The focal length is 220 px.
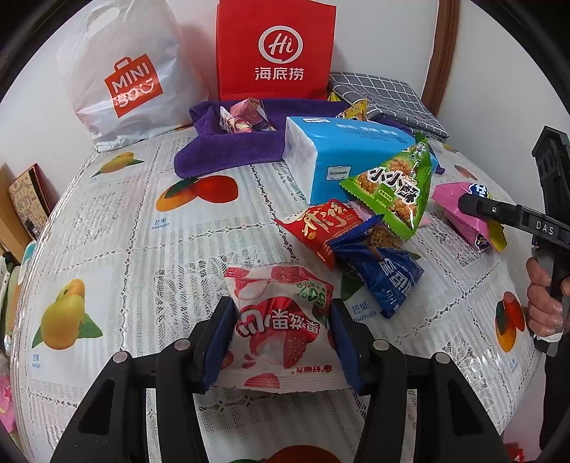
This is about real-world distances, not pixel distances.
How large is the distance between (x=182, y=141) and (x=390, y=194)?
0.294 metres

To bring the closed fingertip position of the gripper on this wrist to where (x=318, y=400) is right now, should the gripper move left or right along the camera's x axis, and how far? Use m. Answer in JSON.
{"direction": "right", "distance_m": 0.020}

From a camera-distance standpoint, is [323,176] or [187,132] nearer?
[323,176]

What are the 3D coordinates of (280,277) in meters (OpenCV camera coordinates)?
(0.000, 0.016, 0.113)

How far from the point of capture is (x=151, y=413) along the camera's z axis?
0.077 meters

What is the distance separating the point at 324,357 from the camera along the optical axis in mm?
88

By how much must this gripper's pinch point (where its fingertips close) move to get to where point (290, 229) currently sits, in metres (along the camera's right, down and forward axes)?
(0.007, -0.047, 0.019)

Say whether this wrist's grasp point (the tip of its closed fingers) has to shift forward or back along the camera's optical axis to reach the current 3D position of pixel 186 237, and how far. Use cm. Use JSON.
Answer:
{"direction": "forward", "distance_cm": 3.0}

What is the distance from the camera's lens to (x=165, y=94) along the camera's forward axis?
0.854ft

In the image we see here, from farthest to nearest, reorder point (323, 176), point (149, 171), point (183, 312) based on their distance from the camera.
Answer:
point (149, 171), point (323, 176), point (183, 312)

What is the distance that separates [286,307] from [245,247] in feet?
0.228

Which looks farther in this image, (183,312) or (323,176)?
(323,176)

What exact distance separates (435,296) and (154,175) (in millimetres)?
308

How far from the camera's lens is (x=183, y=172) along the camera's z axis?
8.13 inches

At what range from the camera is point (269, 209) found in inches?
7.36

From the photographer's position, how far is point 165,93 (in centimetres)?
25.9

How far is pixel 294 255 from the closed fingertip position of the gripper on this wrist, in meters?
0.039

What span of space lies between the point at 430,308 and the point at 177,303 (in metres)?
0.173

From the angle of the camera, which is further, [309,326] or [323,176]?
[323,176]

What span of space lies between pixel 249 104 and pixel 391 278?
0.863 feet

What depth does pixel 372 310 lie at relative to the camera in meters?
0.127

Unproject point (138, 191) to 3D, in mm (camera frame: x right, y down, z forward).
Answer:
(-156, -62, 199)

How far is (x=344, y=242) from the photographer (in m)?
0.136

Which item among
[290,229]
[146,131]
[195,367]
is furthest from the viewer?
[146,131]

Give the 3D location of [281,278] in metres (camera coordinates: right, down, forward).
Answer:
(0.000, 0.016, 0.113)

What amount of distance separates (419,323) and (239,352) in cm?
11.5

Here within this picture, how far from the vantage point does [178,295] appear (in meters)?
0.127
